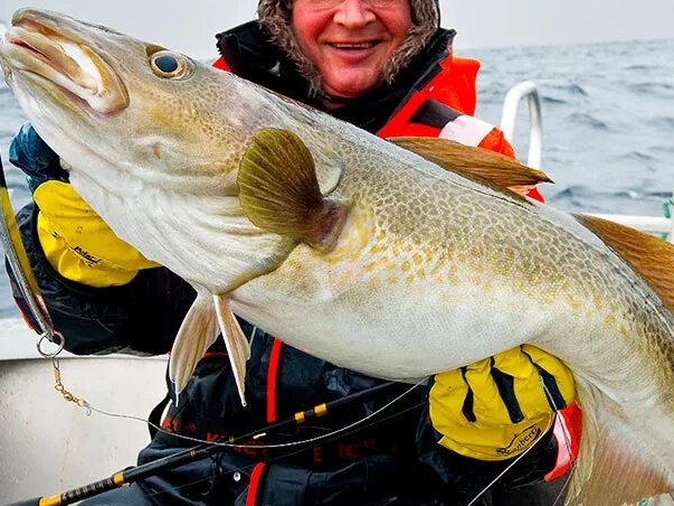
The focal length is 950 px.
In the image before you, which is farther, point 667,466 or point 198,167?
point 667,466

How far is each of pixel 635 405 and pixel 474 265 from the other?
0.54 meters

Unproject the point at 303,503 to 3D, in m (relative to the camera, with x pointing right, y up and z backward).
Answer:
(-0.09, -0.67, -2.53)

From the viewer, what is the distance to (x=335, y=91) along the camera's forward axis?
3.10m

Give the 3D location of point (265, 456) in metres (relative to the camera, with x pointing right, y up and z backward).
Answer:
(-0.20, -0.56, -2.61)

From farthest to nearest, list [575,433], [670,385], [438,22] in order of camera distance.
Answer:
[438,22] > [575,433] > [670,385]

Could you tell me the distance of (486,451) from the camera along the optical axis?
2.40 metres

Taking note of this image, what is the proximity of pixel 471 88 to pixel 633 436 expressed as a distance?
155 cm

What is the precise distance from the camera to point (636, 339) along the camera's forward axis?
2016 mm

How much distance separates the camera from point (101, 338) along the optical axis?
266 centimetres

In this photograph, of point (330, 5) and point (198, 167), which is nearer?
point (198, 167)

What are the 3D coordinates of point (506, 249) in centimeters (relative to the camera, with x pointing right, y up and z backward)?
(34, 1, -191)

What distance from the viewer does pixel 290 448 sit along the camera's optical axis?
8.39 feet

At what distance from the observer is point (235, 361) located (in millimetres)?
1805

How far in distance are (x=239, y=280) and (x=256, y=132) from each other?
285 mm

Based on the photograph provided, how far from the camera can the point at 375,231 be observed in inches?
73.0

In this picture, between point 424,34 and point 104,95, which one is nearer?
point 104,95

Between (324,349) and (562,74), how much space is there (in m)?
31.5

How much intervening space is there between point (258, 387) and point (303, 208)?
1.03m

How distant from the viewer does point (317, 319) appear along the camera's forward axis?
6.15 feet

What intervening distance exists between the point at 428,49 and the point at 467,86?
314mm

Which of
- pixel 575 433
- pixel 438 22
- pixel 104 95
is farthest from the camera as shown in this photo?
pixel 438 22

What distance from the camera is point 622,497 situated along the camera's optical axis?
7.36 feet
